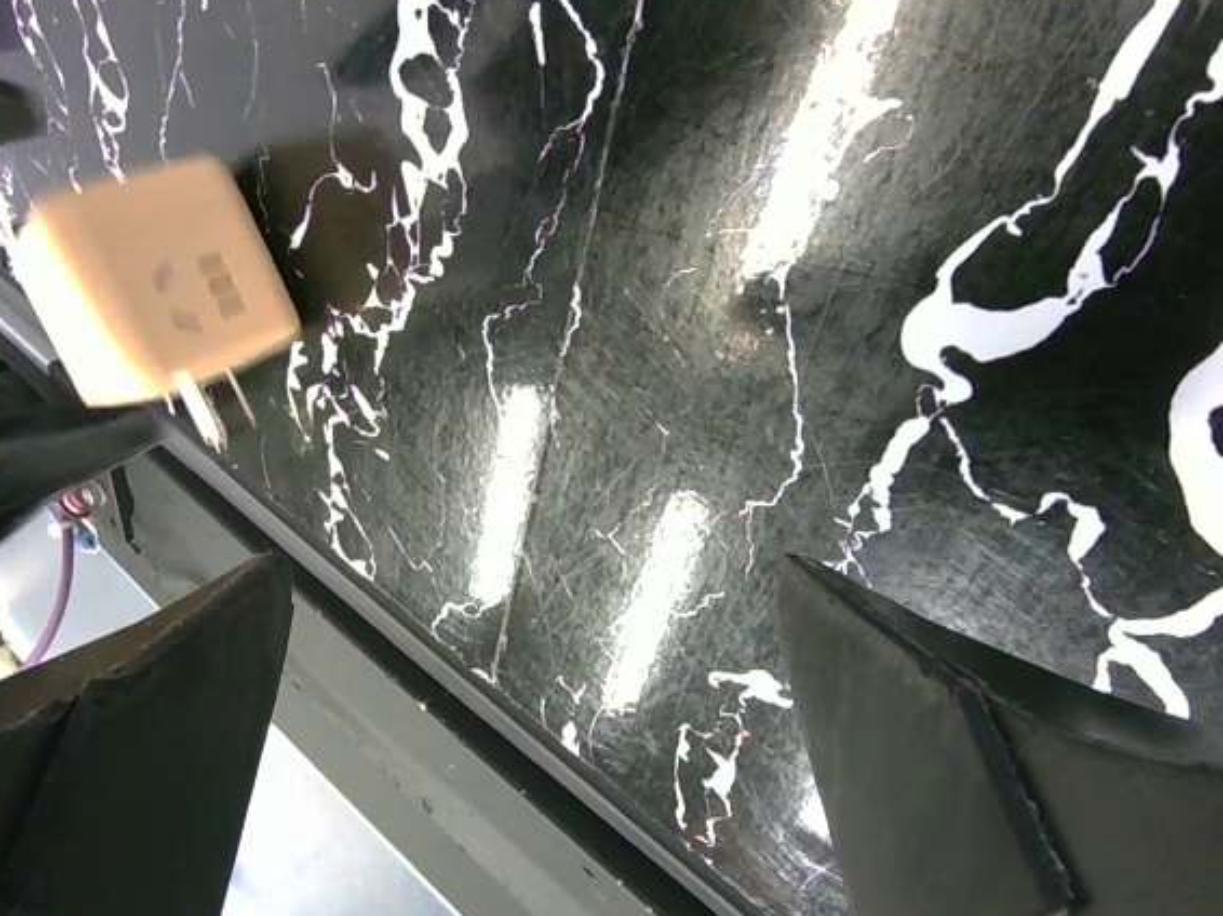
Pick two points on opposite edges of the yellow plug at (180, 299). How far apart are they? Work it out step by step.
Physical size ≈ 7.1 cm
Edge pixels: (60, 359), (269, 255)
Size in pixels = √((269 − 60)² + (359 − 255)²) = 233 px
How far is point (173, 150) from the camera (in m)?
0.278
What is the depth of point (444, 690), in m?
0.315
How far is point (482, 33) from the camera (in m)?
0.178
